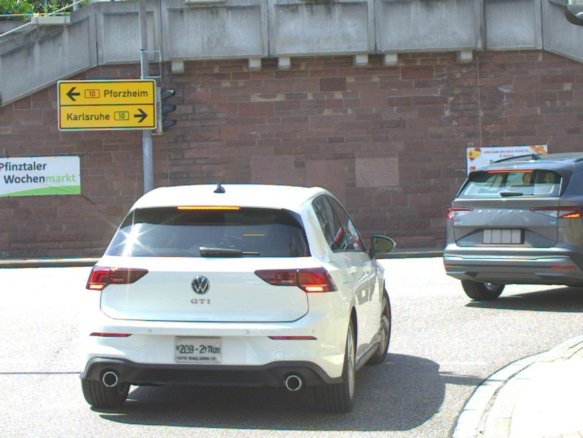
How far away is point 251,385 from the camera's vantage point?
10.1 metres

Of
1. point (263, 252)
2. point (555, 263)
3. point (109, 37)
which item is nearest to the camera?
point (263, 252)

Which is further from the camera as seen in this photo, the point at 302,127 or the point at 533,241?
the point at 302,127

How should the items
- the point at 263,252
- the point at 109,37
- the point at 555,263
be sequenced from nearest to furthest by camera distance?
the point at 263,252
the point at 555,263
the point at 109,37

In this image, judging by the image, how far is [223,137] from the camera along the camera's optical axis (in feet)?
115

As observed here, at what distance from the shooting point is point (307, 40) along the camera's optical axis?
34.5 meters

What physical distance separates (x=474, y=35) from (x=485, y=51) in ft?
1.35

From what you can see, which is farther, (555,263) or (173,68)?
(173,68)

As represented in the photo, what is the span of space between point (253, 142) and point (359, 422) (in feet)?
80.8

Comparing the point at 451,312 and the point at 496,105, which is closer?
the point at 451,312

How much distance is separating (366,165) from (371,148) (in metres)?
0.38

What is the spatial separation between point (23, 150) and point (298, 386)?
25406mm

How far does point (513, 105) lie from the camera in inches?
1392

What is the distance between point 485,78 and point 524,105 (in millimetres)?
999

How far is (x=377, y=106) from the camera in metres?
35.2

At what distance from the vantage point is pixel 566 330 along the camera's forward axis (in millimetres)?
16066

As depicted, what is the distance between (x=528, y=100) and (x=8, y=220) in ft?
36.6

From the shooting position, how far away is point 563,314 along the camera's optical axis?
1748cm

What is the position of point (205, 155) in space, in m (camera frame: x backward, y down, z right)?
(-34.91, -1.31, -1.80)

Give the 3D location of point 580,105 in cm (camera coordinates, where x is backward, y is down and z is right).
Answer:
(-3544, -236, 604)

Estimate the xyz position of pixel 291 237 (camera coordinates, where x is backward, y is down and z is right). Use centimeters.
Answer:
(-1008, 11, 0)

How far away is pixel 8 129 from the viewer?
34.8 meters

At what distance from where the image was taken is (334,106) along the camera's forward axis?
35160 mm
